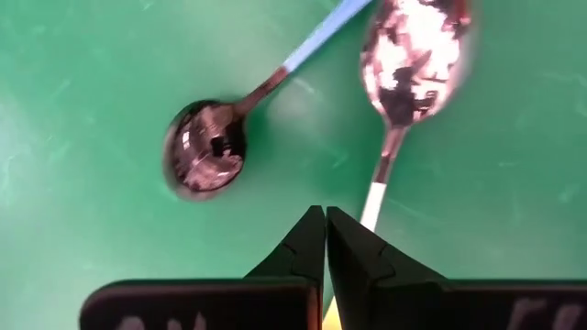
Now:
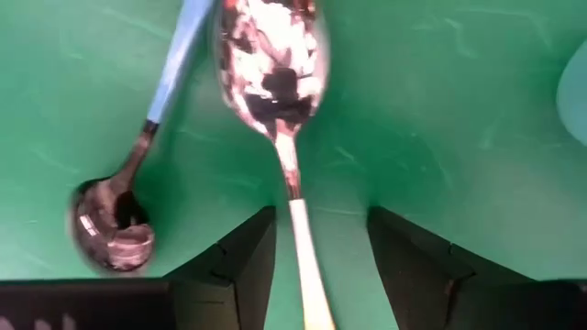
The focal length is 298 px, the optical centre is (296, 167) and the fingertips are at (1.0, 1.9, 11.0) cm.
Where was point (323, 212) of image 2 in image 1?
[392, 204]
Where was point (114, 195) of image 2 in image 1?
[227, 120]
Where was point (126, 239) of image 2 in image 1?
[211, 163]
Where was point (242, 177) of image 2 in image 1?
[335, 146]
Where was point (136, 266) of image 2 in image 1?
[202, 189]
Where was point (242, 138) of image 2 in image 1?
[356, 114]
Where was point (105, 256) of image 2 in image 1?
[185, 169]
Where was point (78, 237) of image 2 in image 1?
[172, 146]
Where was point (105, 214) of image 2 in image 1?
[204, 134]
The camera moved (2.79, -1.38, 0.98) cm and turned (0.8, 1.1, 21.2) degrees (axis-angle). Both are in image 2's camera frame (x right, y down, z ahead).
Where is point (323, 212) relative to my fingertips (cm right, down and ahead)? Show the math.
Same point in image 1: (392, 204)
Lens distortion: small
Without the rotation = (392, 204) rotated by (-0.8, -1.1, -21.2) degrees = (394, 172)
Parallax in x = 394 - 323 = 71 px
Pixels from centre = 394 - 296 = 98 px
Depth = (focal length * move right - pixels from centre * move ahead) / parallax = (298 * 2.79 - 98 * 0.98) / 71 = (831.42 - 96.04) / 71 = 735.38 / 71 = 10.4 cm
Right of the camera = (x - centre x) * depth / focal length = (323 - 296) * 10.4 / 298 = 0.9 cm
Down from the camera = (y - centre y) * depth / focal length = (212 - 167) * 10.4 / 298 = 1.6 cm
Offset = (right, down, depth) - fingertips = (0.9, 1.6, 10.4) - (1.0, 1.9, 11.0) = (-0.1, -0.3, -0.6) cm
Between the fingers? yes
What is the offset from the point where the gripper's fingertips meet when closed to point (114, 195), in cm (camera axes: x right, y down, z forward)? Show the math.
Same point in image 1: (227, 120)
Lens distortion: small
Without the rotation = (227, 120) rotated by (-0.8, -1.1, -21.2) degrees = (210, 153)
Parallax in x = 210 - 114 = 96 px
Pixels from centre = 210 - 296 = -86 px
Depth = (focal length * move right - pixels from centre * move ahead) / parallax = (298 * 2.79 - (-86) * 0.98) / 96 = (831.42 - (-84.28)) / 96 = 915.7 / 96 = 9.5 cm
Right of the camera = (x - centre x) * depth / focal length = (114 - 296) * 9.5 / 298 = -5.8 cm
Down from the camera = (y - centre y) * depth / focal length = (195 - 167) * 9.5 / 298 = 0.9 cm
Offset = (right, down, depth) - fingertips = (-5.8, 0.9, 9.5) - (1.0, 1.9, 11.0) = (-6.8, -1.0, -1.5) cm
Between the fingers? no
